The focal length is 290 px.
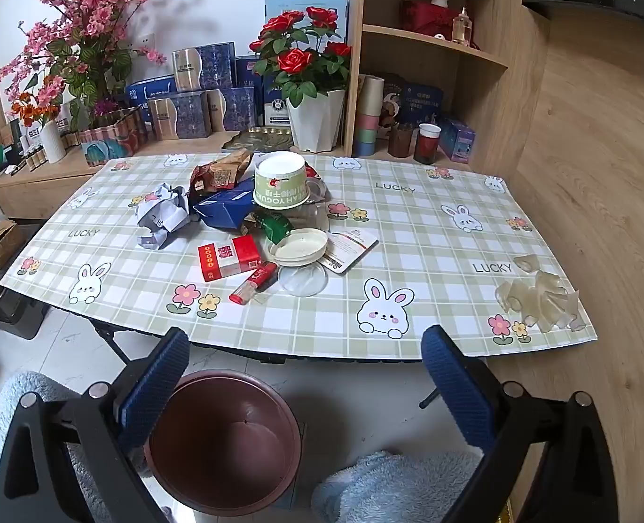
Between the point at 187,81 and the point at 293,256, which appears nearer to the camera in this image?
the point at 293,256

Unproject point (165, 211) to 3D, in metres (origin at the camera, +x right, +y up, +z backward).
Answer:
(-0.260, 0.082, -0.428)

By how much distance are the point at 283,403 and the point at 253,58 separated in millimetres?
981

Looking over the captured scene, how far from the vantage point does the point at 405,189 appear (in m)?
0.62

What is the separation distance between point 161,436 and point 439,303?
51.1 centimetres

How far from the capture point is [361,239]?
46.5 centimetres

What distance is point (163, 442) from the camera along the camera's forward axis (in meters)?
0.38

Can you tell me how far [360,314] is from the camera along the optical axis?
14.88 inches

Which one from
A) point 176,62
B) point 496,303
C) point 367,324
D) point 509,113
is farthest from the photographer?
point 176,62

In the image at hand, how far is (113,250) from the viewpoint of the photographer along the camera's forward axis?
0.43 meters

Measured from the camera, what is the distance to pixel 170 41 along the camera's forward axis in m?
0.77

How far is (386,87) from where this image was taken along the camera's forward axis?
77.6 centimetres

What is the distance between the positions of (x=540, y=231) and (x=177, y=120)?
1.18m

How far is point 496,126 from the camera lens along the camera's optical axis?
645 millimetres

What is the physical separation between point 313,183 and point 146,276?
0.33m

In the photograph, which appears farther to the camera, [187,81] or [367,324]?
[187,81]

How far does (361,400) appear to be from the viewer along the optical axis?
753 mm

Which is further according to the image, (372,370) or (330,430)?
(372,370)

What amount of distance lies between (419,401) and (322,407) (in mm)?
283

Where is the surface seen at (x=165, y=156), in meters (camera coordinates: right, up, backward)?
(-0.444, 0.299, -0.702)

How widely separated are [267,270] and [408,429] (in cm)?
62.7

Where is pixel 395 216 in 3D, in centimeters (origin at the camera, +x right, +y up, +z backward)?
(14.1, 8.5, -54.0)

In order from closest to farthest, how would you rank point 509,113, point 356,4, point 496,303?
point 496,303, point 356,4, point 509,113
